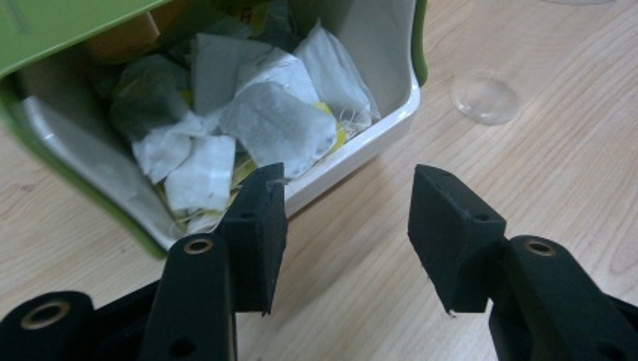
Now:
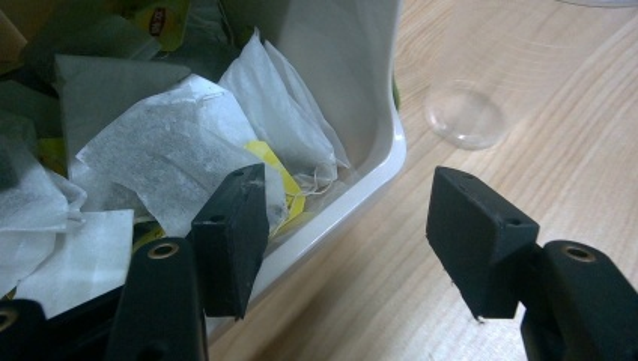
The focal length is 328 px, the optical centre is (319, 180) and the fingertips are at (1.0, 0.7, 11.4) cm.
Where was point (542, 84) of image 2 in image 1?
[551, 69]
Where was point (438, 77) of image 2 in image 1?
[463, 67]
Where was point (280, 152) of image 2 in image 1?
[332, 104]
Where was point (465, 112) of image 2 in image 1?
[486, 95]
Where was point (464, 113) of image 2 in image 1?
[484, 97]
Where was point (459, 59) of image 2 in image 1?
[483, 52]
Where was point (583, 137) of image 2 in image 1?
[589, 116]
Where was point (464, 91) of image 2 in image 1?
[485, 78]
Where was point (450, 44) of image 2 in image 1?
[472, 38]
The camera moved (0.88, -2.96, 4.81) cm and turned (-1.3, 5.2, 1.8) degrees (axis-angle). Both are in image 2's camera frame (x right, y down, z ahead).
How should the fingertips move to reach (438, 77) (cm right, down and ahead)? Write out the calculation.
Same point in image 1: (463, 67)
Lens distortion: small, but the parallax is too slight for a reliable depth
Depth by eye ≈ 17.4 cm
Right of the camera = (x − centre x) × depth ÷ focal length = (438 − 319) × 17.4 ÷ 328 = 6.3 cm
Down from the camera = (y − centre y) × depth ÷ focal length = (77 − 180) × 17.4 ÷ 328 = -5.5 cm
From the fingertips = (right, down, depth) − fingertips = (6.3, -5.5, 17.4) − (1.0, 0.7, 11.4) = (5.3, -6.2, 6.0) cm
Between the fingers? no
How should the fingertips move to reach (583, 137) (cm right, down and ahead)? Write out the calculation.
Same point in image 1: (589, 116)
Lens distortion: small
Without the rotation = (589, 116) rotated by (1.3, -5.2, -1.8) degrees = (541, 105)
Shift in x = 541 − 583 = -42 px
Pixels from centre = 541 − 319 = 222 px
Depth = (focal length × move right − pixels from centre × move ahead) ÷ shift = (328 × 0.88 − 222 × 4.81) ÷ (-42) = (288.64 − 1067.82) ÷ (-42) = -779.18 ÷ (-42) = 18.6 cm
Right of the camera ≈ 15.2 cm
Down from the camera ≈ -2.5 cm
From the fingertips = (right, down, depth) − fingertips = (15.2, -2.5, 18.6) − (1.0, 0.7, 11.4) = (14.2, -3.2, 7.2) cm
Between the fingers? no
